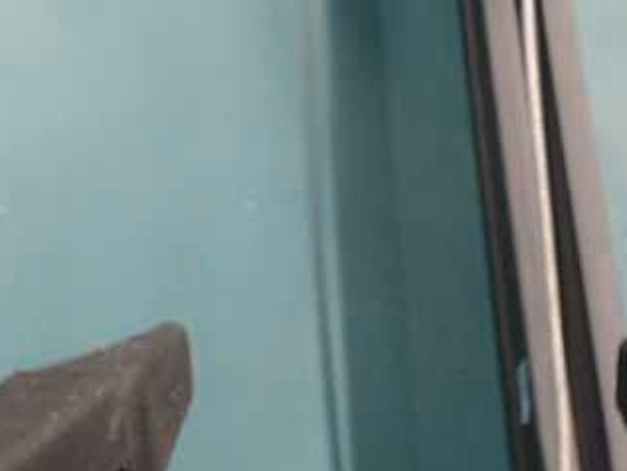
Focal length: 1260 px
Taking depth into account, the point at (465, 424) and the point at (430, 48) are 9.5 cm apart.
Comparing how far the point at (430, 48) and the point at (145, 386) are from the camera, the farther is the point at (430, 48).
From where the picture was taken, the point at (214, 107) is about 28.4 cm away.
In this image, the depth of the point at (279, 66) is roughly 29.2 cm.
By my estimate, the point at (497, 299) is 24.3 cm from the camera.
In camera coordinates, the point at (194, 194) has a depth of 27.2 cm.
